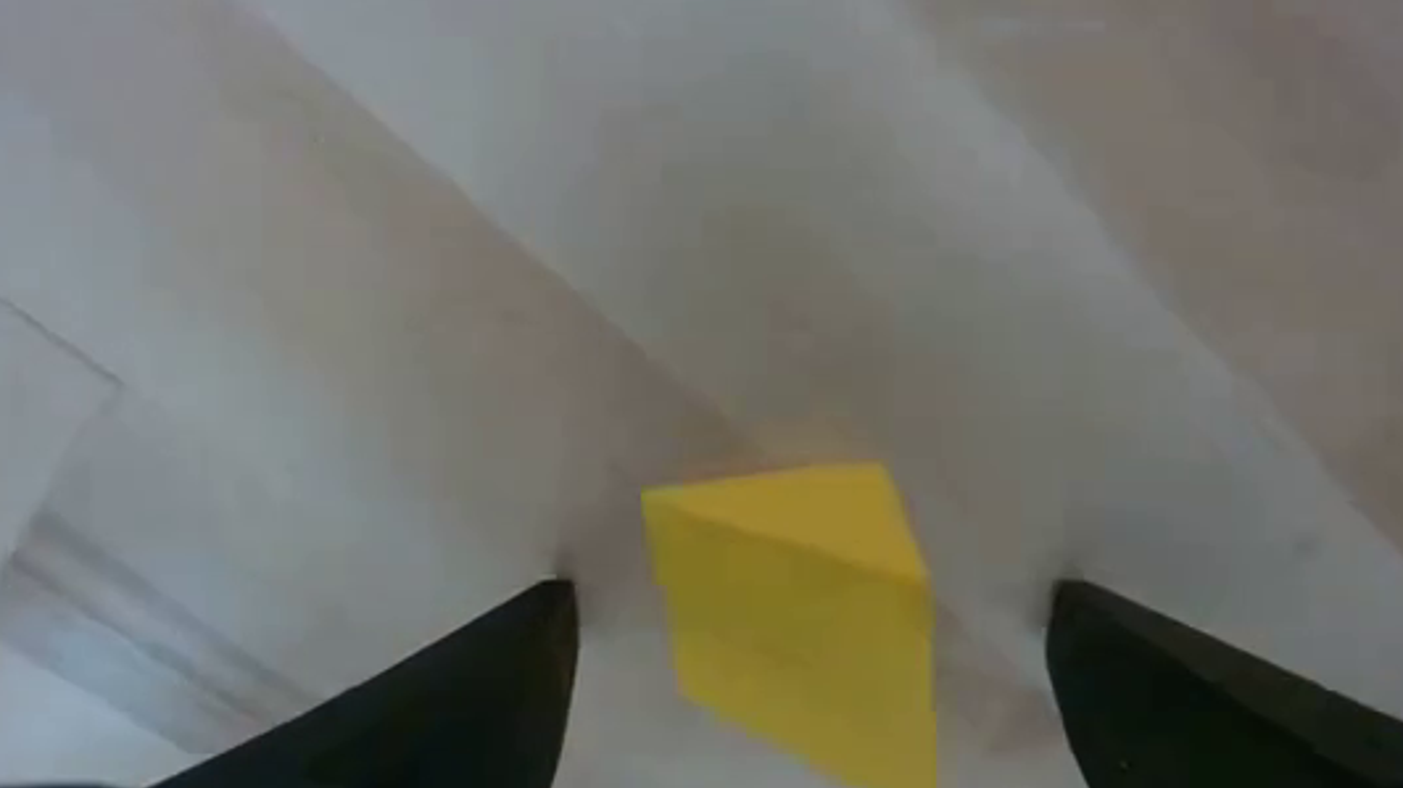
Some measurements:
Query: From this vantage point, how far off is the yellow block at <803, 623>? I need it in m. Just the number.
Result: 0.10
Query: Measure the width of the yellow block at <803, 623> from the image. I need it in m. Just the number.
Result: 0.03
